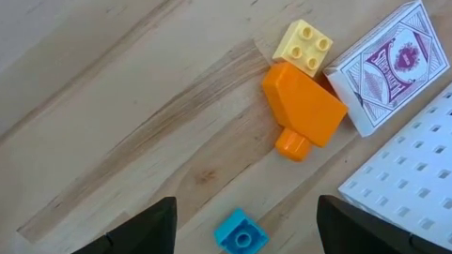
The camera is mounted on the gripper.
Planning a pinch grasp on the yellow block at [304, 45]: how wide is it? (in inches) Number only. 1.4
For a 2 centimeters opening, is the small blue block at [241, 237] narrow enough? no
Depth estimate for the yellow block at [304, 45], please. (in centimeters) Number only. 22.8
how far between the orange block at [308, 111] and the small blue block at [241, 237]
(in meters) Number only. 0.116
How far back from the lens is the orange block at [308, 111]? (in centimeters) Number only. 22.7
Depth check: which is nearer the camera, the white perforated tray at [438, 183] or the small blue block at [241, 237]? white perforated tray
